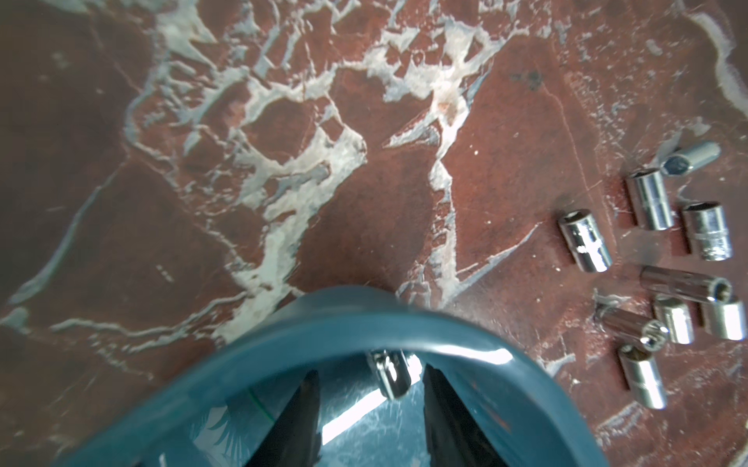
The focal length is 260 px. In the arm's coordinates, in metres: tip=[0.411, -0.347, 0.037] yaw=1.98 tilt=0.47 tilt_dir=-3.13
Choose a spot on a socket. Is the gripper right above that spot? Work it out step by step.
Socket: at (390, 374)
Going straight down, the gripper lands at: (371, 372)
Gap right in the image ≈ 0.007 m
Gap up in the image ≈ 0.000 m
Image right, in the arm's axes = (cos(yaw), sin(yaw)) = (cos(1.98), sin(1.98)) = (-0.398, 0.917)
Image up, in the arm's axes = (-sin(yaw), cos(yaw)) = (-0.917, -0.398)
Move = gap right × image right + gap up × image up = 0.007 × (-0.398, 0.917) + 0.000 × (-0.917, -0.398) = (-0.003, 0.006) m
Target = tip + move = (0.411, -0.347) + (-0.003, 0.006) = (0.408, -0.341) m
Distance to move = √((-0.003)² + 0.006²) = 0.007 m
Lined up (within 0.02 m)? 0.007 < 0.02, so yes
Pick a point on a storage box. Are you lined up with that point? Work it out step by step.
Storage box: at (344, 323)
Going straight down, the gripper lands at: (371, 372)
Gap right in the image ≈ -0.015 m
Gap up in the image ≈ 0.039 m
Image right, in the arm's axes = (cos(yaw), sin(yaw)) = (cos(1.98), sin(1.98)) = (-0.398, 0.917)
Image up, in the arm's axes = (-sin(yaw), cos(yaw)) = (-0.917, -0.398)
Move = gap right × image right + gap up × image up = -0.015 × (-0.398, 0.917) + 0.039 × (-0.917, -0.398) = (-0.030, -0.029) m
Target = tip + move = (0.411, -0.347) + (-0.030, -0.029) = (0.381, -0.376) m
Distance to move = √((-0.030)² + (-0.029)²) = 0.042 m
Lined up (within 0.02 m)? 0.042 ≥ 0.02, so no
